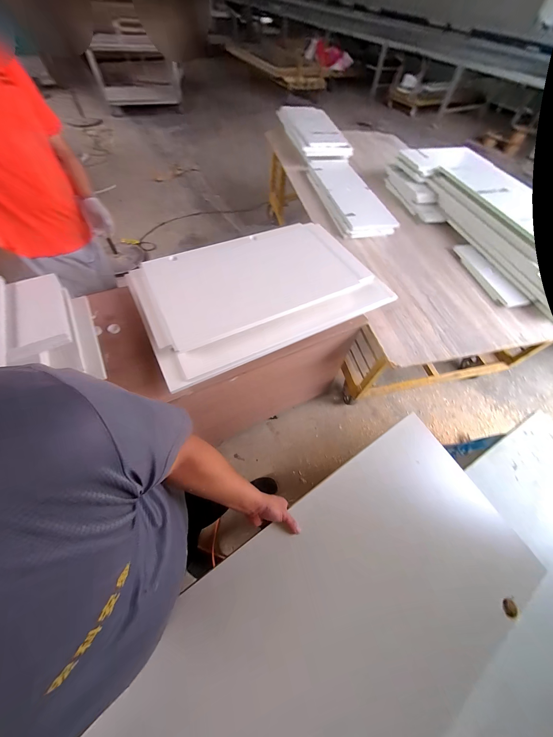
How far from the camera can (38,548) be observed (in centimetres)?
15.3

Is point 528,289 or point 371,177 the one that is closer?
point 528,289

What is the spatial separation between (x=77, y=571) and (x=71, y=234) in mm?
1384

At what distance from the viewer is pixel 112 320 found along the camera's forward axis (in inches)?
38.43

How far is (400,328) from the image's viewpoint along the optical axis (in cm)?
108.3

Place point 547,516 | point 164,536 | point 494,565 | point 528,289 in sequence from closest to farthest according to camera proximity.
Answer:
point 164,536 < point 494,565 < point 547,516 < point 528,289

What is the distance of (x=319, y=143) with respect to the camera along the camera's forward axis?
1679 mm

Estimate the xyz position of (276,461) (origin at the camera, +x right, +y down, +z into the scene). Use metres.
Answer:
(-0.001, 0.541, 1.478)

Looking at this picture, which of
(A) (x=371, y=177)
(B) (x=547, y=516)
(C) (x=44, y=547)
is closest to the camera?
(C) (x=44, y=547)

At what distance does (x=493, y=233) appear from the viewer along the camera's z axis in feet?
4.231

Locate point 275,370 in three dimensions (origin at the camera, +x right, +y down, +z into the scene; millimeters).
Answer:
(-3, 8, 1039)

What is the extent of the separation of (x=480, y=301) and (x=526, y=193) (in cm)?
57.0

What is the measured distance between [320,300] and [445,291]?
28.97 inches

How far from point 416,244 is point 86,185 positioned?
1669 millimetres

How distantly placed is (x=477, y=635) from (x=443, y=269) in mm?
1402

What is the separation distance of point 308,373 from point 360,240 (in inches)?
31.85

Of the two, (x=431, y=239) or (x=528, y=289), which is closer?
(x=528, y=289)

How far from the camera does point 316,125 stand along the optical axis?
1.916 metres

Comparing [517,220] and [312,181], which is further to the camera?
[312,181]

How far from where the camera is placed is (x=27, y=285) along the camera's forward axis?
0.804 m

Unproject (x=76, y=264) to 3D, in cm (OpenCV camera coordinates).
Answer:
(-93.2, -48.6, 118.1)

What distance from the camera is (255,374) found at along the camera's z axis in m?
0.959

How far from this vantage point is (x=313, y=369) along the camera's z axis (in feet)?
4.006
